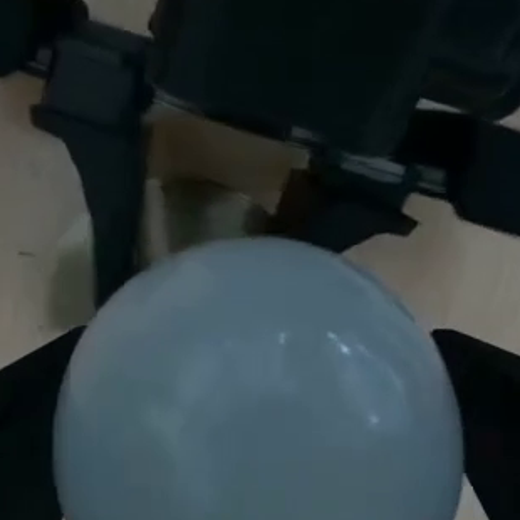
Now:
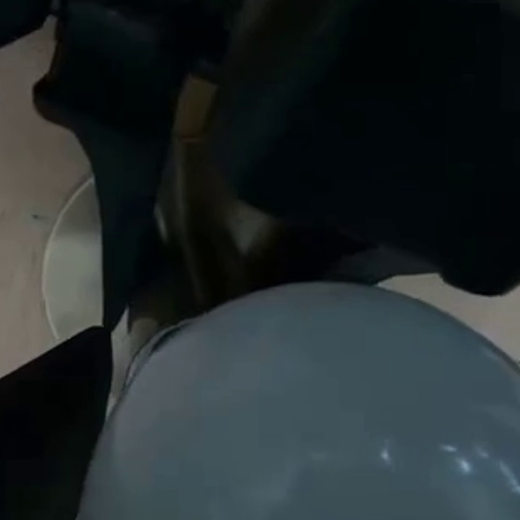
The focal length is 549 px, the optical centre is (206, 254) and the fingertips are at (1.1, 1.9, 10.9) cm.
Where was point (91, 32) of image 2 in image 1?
[74, 63]
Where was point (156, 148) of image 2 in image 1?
[127, 143]
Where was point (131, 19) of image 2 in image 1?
[103, 49]
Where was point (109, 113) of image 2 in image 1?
[86, 112]
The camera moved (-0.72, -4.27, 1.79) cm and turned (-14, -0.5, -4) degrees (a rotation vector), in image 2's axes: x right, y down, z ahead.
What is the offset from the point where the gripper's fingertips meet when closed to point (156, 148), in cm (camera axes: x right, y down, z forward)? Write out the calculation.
Match in image 1: (127, 143)
Lens distortion: small
With the camera's turn undone = (127, 143) rotated by (14, 0.5, 4) degrees = (139, -12)
Shift in y = -12 - 148 = -160 px
Pixels from centre = -12 - 254 = -266 px
Depth = (focal length × move down - pixels from centre × move ahead) / shift = (549 × (-4.27) - (-266) × 1.79) / (-160) = (-2344.23 - (-476.14)) / (-160) = -1868.09 / (-160) = 11.7 cm
Right of the camera = (x - centre x) × depth / focal length = (156 - 206) × 11.7 / 549 = -1.1 cm
Down from the camera = (y - centre y) × depth / focal length = (148 - 254) × 11.7 / 549 = -2.3 cm
From the fingertips = (right, down, depth) - fingertips = (-1.1, -2.3, 11.7) - (1.1, 1.9, 10.9) = (-2.2, -4.2, 0.8) cm
If I closed now, would that point be between the fingertips? no
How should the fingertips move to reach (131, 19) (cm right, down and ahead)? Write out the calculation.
Match in image 1: (103, 49)
Lens distortion: small
With the camera's turn undone = (103, 49) rotated by (14, 0.5, 4) degrees = (116, -130)
Shift in y = -130 - 19 = -149 px
Pixels from centre = -130 - 254 = -384 px
Depth = (focal length × move down - pixels from centre × move ahead) / shift = (549 × (-4.27) - (-384) × 1.79) / (-149) = (-2344.23 - (-687.36)) / (-149) = -1656.87 / (-149) = 11.1 cm
Right of the camera = (x - centre x) × depth / focal length = (131 - 206) × 11.1 / 549 = -1.5 cm
Down from the camera = (y - centre y) × depth / focal length = (19 - 254) × 11.1 / 549 = -4.8 cm
From the fingertips = (right, down, depth) - fingertips = (-1.5, -4.8, 11.1) - (1.1, 1.9, 10.9) = (-2.6, -6.7, 0.2) cm
If I closed now, would that point be between the fingertips? no
